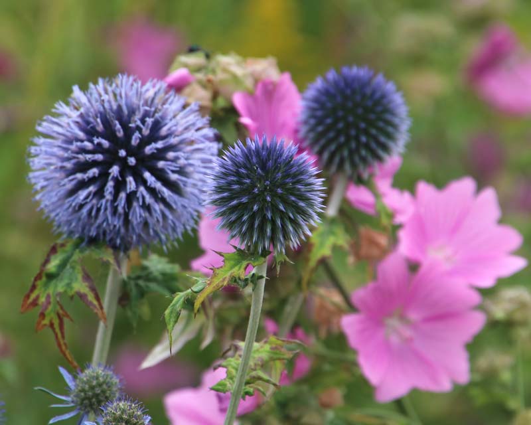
### What's the range from the camera to the pink mallow flower @ [413, 329]?
353 mm

### Do you know how wide the pink mallow flower @ [413, 329] is?
38 mm

### What's the length of the vector from the green leaf @ [66, 283] to the pink mallow flower @ [413, 329]?
119 mm

